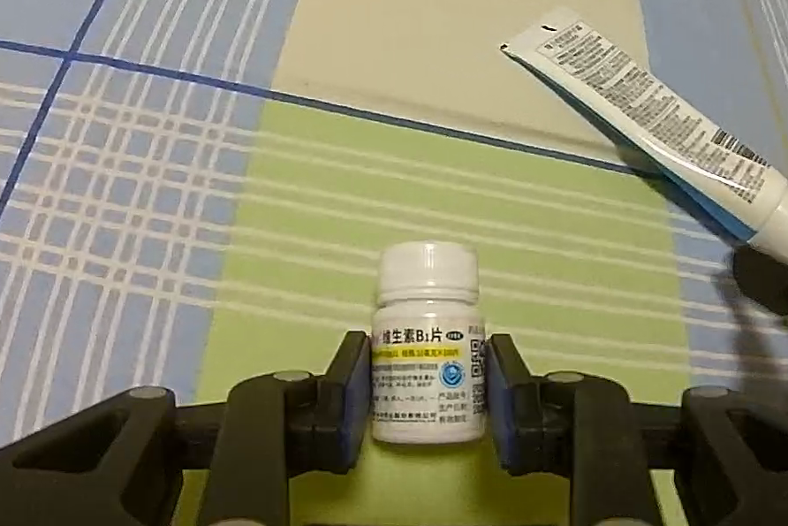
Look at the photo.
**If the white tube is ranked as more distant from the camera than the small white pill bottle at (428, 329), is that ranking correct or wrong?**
correct

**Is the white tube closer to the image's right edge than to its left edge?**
yes

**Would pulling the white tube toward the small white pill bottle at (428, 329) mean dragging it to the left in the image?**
yes

